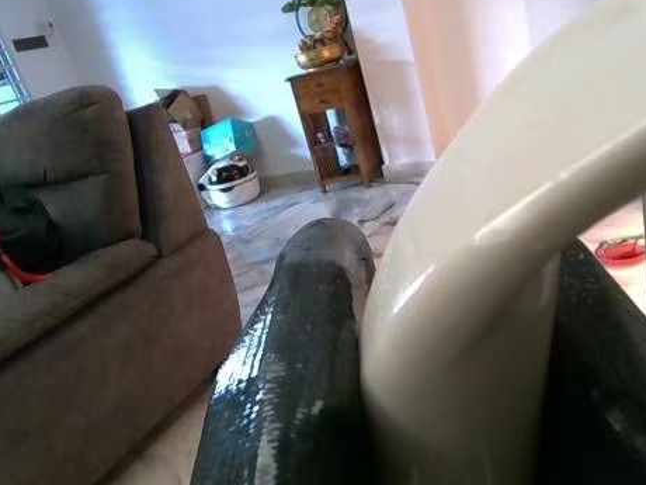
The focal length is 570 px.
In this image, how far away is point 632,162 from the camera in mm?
64

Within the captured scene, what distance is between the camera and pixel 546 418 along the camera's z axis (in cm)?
6.2

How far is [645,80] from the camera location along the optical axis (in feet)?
0.221

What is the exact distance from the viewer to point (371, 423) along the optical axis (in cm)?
6.2

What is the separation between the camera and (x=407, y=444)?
6.1cm

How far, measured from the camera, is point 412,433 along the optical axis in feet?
0.196
